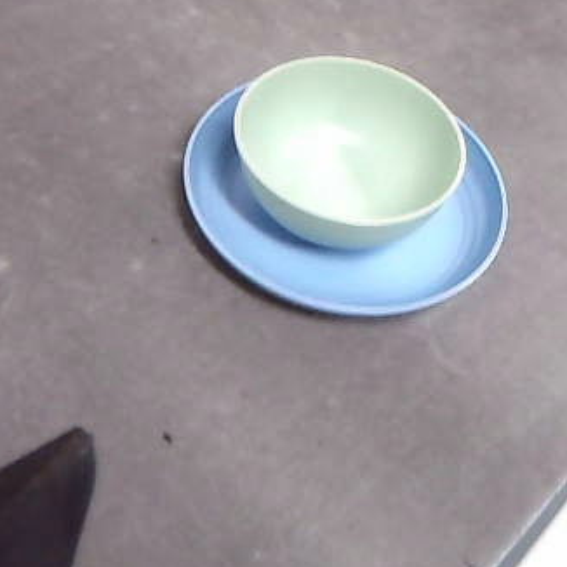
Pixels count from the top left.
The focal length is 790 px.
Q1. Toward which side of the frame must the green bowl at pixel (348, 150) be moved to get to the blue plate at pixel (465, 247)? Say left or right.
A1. Right

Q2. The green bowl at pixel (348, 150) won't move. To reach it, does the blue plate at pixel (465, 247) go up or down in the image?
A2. Up

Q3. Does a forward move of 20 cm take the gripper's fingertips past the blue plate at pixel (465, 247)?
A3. No

